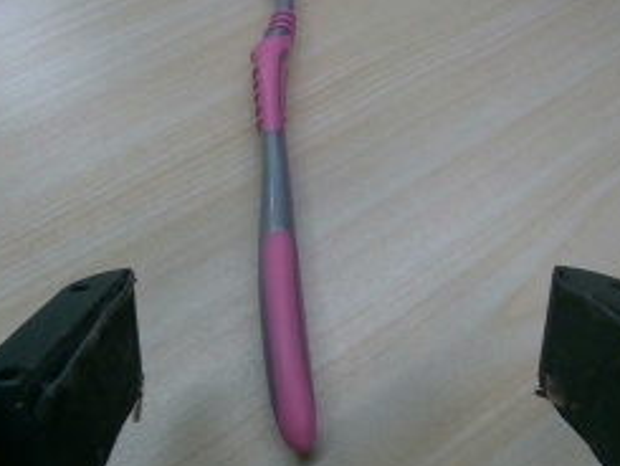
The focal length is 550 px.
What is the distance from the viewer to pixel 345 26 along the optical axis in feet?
0.595

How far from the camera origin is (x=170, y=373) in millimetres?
124

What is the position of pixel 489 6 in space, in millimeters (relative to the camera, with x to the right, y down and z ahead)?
(59, -75, 186)

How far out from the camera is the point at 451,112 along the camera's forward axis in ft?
0.535

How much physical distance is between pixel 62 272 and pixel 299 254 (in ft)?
0.198

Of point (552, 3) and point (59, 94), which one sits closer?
point (59, 94)

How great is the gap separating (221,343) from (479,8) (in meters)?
0.139

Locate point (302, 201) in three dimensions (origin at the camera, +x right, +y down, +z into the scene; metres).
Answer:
(-0.002, -0.008, 0.148)

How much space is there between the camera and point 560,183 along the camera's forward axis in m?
0.151

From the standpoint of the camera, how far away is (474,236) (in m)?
0.142

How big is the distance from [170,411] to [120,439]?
0.012 meters

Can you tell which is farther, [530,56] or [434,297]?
[530,56]

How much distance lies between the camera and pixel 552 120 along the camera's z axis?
0.531 ft

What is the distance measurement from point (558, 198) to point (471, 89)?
0.043 metres

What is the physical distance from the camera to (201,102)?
165 mm

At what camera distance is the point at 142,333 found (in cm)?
13.0

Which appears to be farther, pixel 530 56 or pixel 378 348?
pixel 530 56

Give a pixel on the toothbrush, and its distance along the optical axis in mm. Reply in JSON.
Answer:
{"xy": [282, 246], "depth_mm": 131}
